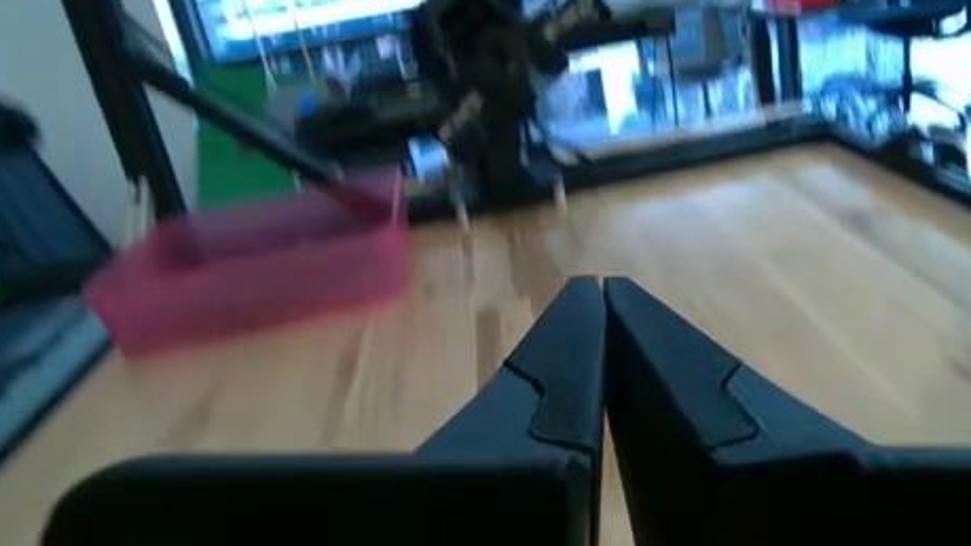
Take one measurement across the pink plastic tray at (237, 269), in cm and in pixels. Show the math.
Real size: about 25.4 cm
Edge pixels: (88, 302), (407, 231)
Size in the image = sqrt((407 - 88)^2 + (302 - 231)^2) = 327 px
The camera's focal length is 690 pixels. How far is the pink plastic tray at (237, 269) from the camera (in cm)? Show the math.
Depth = focal length * real size / size in the image = 690 * 25.4 / 327 = 53.6 cm
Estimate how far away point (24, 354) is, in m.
0.619
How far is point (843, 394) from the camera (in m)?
0.374
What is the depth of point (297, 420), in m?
0.441
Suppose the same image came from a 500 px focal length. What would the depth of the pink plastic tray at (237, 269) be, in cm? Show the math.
Depth = focal length * real size / size in the image = 500 * 25.4 / 327 = 38.8 cm
